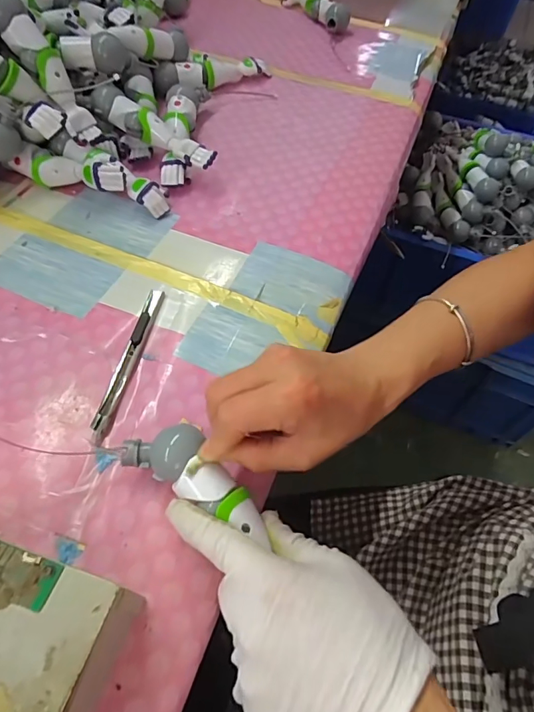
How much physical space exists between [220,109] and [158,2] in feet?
0.572

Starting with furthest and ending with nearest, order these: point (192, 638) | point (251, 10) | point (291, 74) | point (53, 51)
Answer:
point (251, 10) > point (291, 74) > point (53, 51) > point (192, 638)

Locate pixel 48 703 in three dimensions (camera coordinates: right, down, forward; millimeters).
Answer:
(-91, 144, 203)

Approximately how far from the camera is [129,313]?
0.379 m

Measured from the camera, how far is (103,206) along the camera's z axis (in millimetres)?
452

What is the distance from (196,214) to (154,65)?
0.209 m

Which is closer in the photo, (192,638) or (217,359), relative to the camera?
(192,638)

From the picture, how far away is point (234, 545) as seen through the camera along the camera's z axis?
0.802 ft

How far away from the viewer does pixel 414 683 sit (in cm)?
20.5

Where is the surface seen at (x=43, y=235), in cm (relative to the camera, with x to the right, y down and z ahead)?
(-20.5, -11.3, 42.5)

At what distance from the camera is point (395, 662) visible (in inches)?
8.18

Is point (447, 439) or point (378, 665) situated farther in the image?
point (447, 439)

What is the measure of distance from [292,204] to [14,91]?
280mm

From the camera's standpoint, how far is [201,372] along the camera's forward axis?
1.157 feet

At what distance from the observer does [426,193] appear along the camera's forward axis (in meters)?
0.755

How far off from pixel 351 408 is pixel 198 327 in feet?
0.505

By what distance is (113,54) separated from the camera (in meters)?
0.457

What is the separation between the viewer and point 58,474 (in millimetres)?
308

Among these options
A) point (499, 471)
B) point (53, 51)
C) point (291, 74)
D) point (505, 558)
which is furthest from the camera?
point (499, 471)

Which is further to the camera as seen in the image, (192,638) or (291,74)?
(291,74)

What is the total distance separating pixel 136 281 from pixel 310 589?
0.282 m

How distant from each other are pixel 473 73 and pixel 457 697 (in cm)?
199.1

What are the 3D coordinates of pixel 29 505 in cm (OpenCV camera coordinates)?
(-14.7, 9.2, 29.8)
